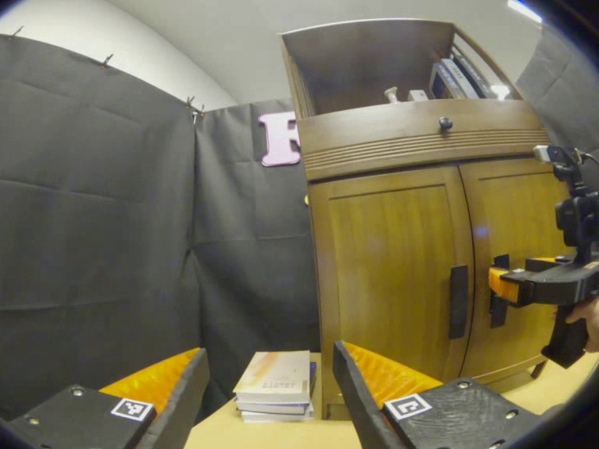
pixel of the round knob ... x=444, y=123
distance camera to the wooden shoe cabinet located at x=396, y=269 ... 377 mm
